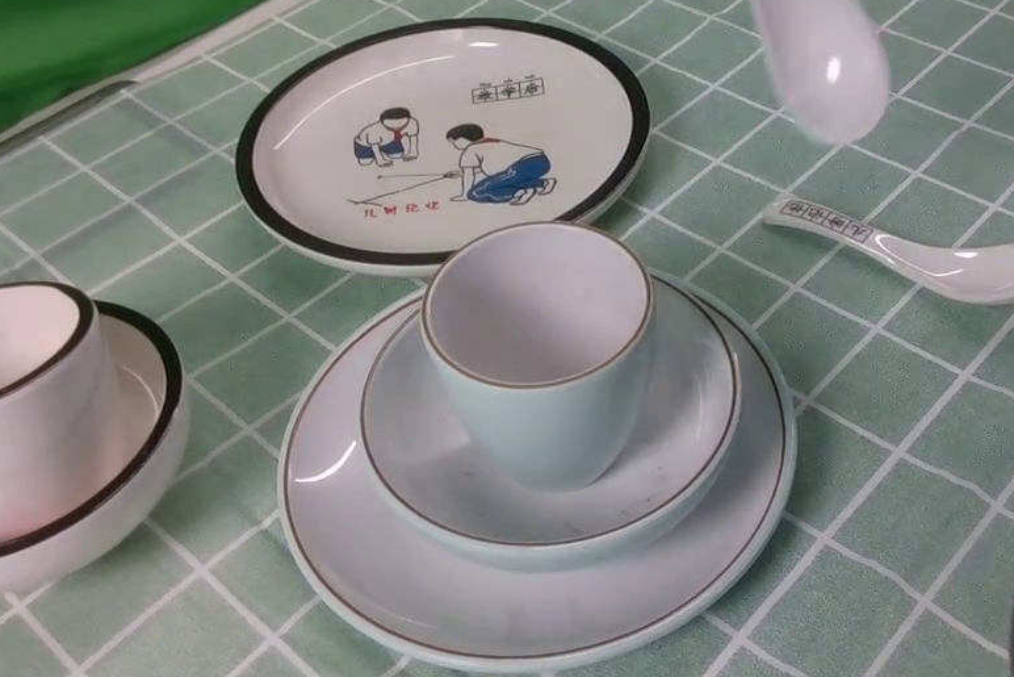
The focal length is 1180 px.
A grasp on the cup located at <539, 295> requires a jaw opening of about 2.6 in.
